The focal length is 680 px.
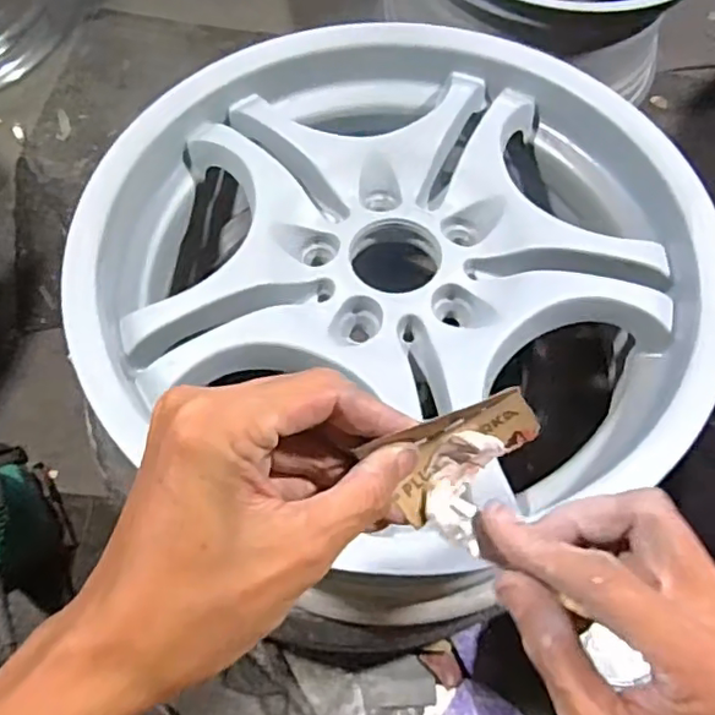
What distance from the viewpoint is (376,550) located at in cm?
40.2

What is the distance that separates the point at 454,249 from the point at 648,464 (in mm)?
202

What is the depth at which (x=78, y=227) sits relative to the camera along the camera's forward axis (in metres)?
0.483

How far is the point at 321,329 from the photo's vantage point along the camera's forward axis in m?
0.473

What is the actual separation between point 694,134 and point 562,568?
94.7 centimetres

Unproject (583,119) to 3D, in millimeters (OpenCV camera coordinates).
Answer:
(190, -203, 562)

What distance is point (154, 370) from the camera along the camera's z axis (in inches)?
18.33

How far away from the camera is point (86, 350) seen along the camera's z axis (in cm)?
45.0

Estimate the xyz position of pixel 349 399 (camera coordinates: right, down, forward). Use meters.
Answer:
(-0.003, 0.014, 0.251)

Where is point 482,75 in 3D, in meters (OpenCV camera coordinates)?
(0.114, -0.258, 0.602)

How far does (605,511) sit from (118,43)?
103.8cm

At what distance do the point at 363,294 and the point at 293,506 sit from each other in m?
0.280

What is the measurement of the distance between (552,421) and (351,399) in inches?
19.44

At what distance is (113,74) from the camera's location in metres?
1.028

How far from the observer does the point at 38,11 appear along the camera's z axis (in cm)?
105.4

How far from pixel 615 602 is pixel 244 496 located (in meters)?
0.137

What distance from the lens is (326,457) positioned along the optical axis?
276mm

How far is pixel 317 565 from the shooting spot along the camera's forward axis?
0.238 meters
